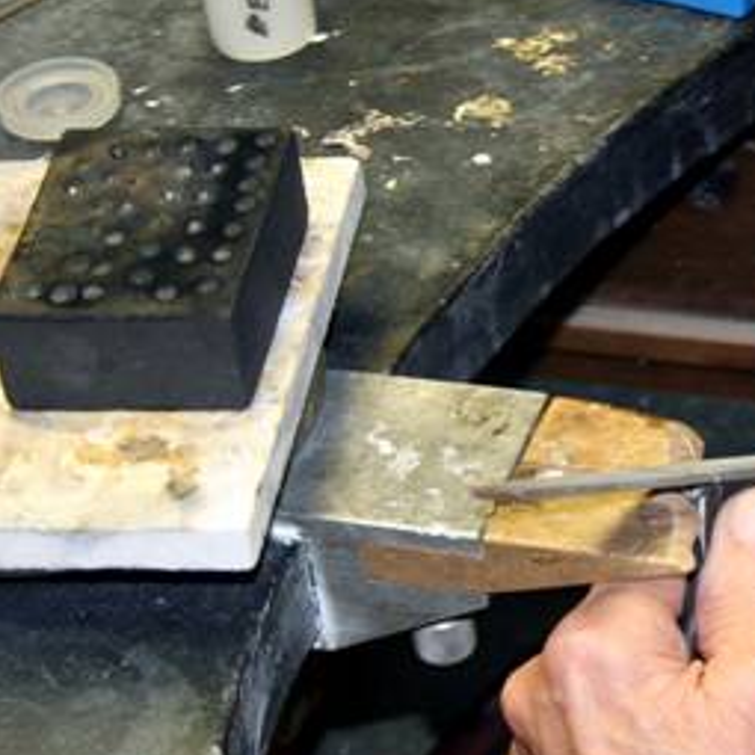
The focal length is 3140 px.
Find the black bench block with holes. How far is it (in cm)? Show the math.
Pixel: (149, 270)
Opposite edges: (7, 392), (294, 149)
Apparent size = √((294 − 7)² + (392 − 149)²) = 376 px
Actual size ≈ 9.4 cm
Distance = focal length × actual size ÷ apparent size = 3140 × 9.4 ÷ 376 = 78.5 cm
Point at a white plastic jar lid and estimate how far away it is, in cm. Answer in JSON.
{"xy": [57, 99], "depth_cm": 94.7}
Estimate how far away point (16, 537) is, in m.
0.764
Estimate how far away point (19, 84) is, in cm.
94.6
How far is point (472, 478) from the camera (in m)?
0.803
